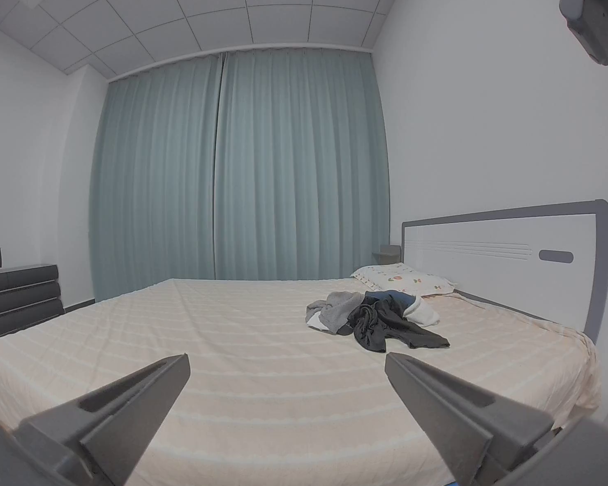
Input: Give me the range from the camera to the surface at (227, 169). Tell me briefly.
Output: The distance between the lens and the surface at (227, 169) is 189.3 centimetres.
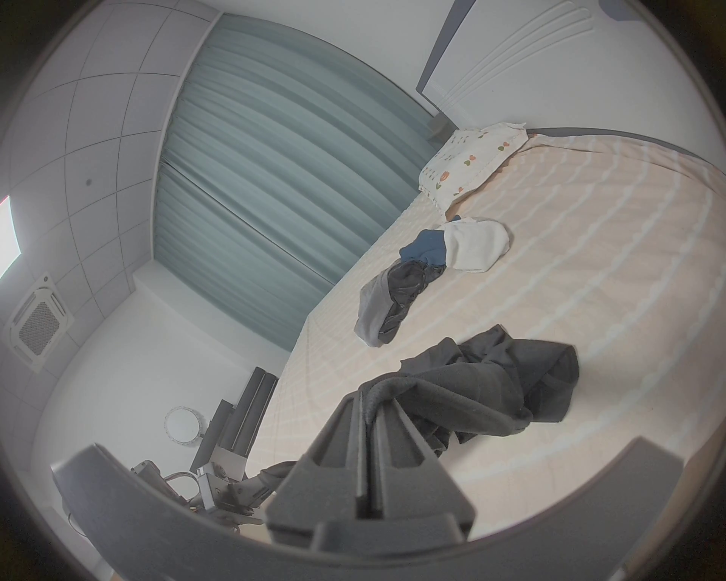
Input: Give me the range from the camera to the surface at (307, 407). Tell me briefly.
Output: The distance between the lens and the surface at (307, 407) is 69.4 centimetres.
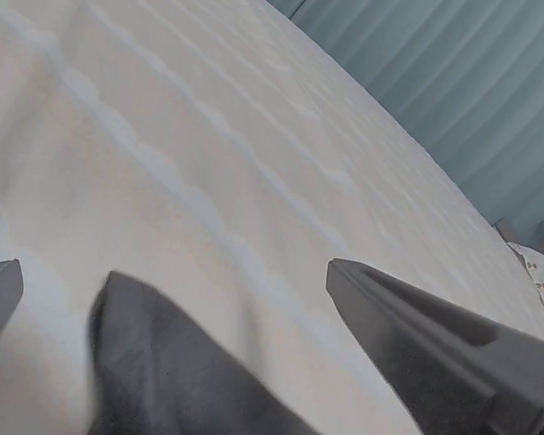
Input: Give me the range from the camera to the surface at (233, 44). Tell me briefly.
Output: The distance between the lens and the surface at (233, 44) is 33.1 centimetres.
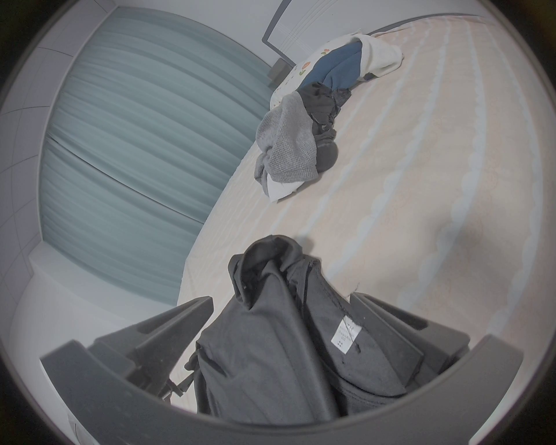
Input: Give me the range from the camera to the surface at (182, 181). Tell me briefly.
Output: The distance between the lens and the surface at (182, 181) is 125.6 centimetres.
